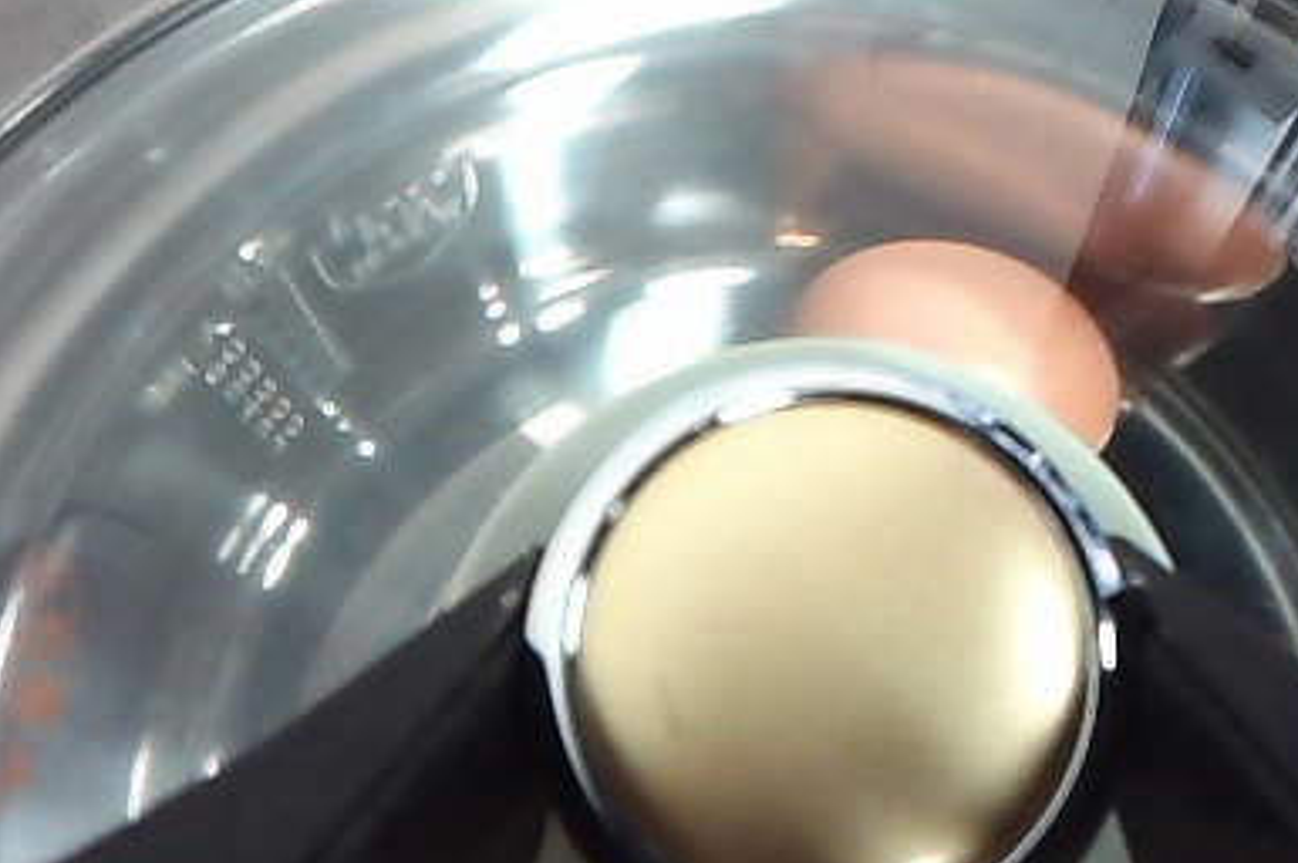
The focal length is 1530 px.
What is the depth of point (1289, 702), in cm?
10.0
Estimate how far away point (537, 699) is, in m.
0.109
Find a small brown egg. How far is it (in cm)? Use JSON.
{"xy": [979, 328], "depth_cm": 21.8}
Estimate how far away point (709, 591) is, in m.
0.108
